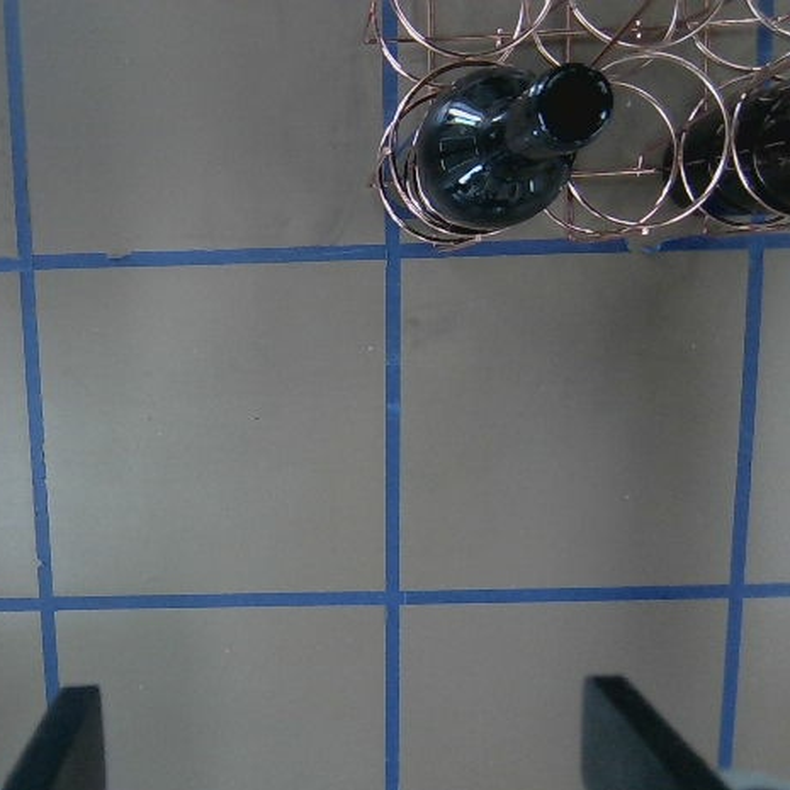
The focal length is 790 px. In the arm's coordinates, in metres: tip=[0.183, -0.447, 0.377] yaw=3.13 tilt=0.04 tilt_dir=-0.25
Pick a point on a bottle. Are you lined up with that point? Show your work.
Bottle: at (500, 136)
Spot straight below the gripper: (317, 445)
Offset right in the picture ≈ 0.072 m
Offset up in the picture ≈ 0.153 m
Picture right, in the arm's axes = (cos(yaw), sin(yaw)) = (cos(3.13), sin(3.13)) = (-1.000, 0.012)
Picture up, in the arm's axes = (-sin(yaw), cos(yaw)) = (-0.012, -1.000)
Move = offset right * picture right + offset up * picture up = 0.072 * (-1.000, 0.012) + 0.153 * (-0.012, -1.000) = (-0.074, -0.152) m
Target = tip + move = (0.183, -0.447) + (-0.074, -0.152) = (0.109, -0.599) m
Distance to move = sqrt((-0.074)^2 + (-0.152)^2) = 0.169 m
Lined up (within 0.02 m)? 0.169 >= 0.02, so no
